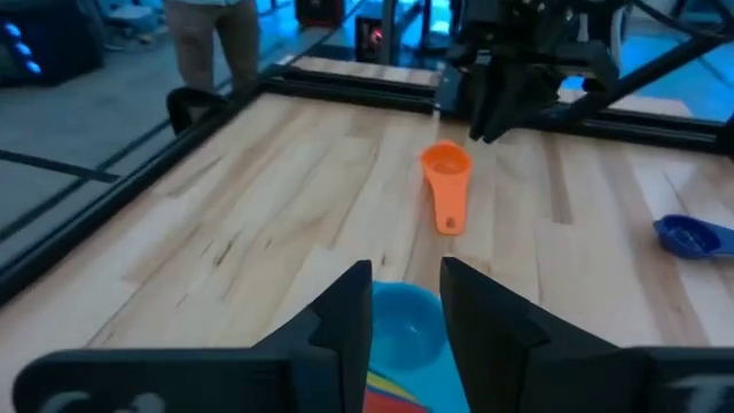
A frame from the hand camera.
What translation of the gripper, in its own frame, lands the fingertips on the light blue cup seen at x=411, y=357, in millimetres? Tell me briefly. Approximately 15mm to the right, 112mm down and 92mm forward.
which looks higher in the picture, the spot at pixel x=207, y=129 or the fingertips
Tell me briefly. The spot at pixel x=207, y=129 is higher in the picture.
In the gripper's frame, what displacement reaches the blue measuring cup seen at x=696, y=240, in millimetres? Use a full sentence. The gripper should go 322mm to the right, 101mm down and 247mm forward.
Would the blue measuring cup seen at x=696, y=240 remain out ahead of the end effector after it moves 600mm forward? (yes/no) no
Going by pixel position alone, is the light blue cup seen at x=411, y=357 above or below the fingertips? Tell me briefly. The light blue cup seen at x=411, y=357 appears below the fingertips in the photo.
